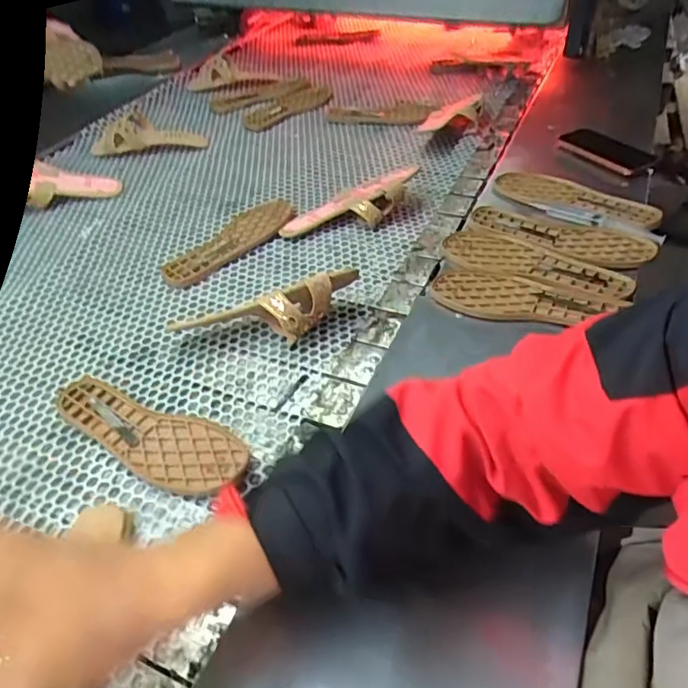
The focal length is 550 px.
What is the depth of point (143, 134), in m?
1.091
